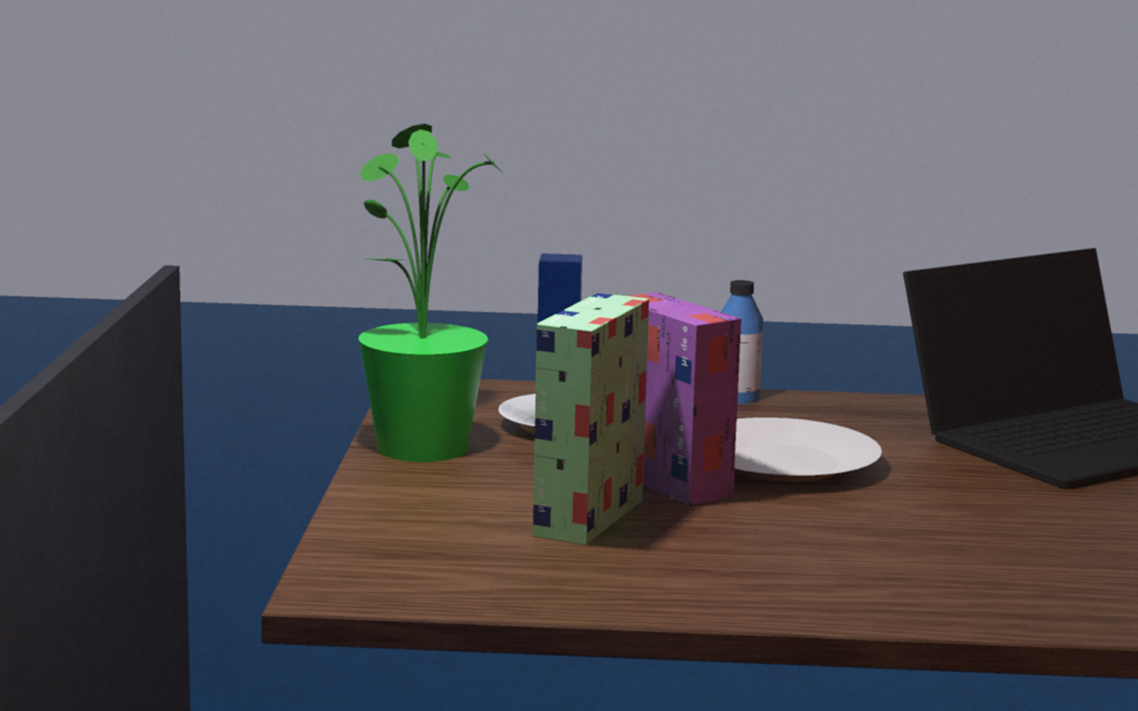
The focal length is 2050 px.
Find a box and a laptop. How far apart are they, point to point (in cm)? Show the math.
Box: pixel (691, 400), depth ≈ 217.0 cm
Laptop: pixel (1025, 366), depth ≈ 253.8 cm
Gap across the image ≈ 43.7 cm
Depth gap = 253.8 − 217.0 = 36.8 cm
Straight-line distance = √(gap across the image² + depth gap²) = √(43.7² + 36.8²) = 57.1 cm
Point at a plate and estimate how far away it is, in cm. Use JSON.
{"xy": [799, 450], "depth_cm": 239.3}
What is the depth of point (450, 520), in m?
2.136
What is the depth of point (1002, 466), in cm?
236.3
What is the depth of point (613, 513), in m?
2.132
